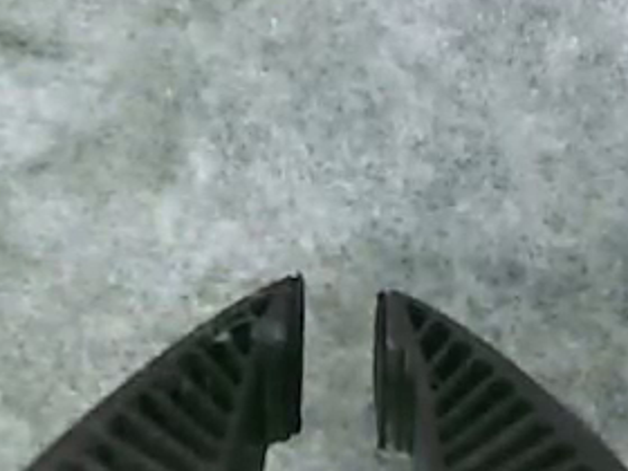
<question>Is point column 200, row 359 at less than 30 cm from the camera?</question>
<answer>yes</answer>
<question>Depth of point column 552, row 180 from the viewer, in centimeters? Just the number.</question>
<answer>14.0</answer>
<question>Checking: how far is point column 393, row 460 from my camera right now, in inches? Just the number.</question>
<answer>5.5</answer>
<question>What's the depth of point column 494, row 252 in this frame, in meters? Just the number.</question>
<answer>0.140</answer>
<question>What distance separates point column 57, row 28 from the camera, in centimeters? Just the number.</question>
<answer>14.5</answer>
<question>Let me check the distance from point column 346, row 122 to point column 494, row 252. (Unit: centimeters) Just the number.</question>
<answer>2.8</answer>
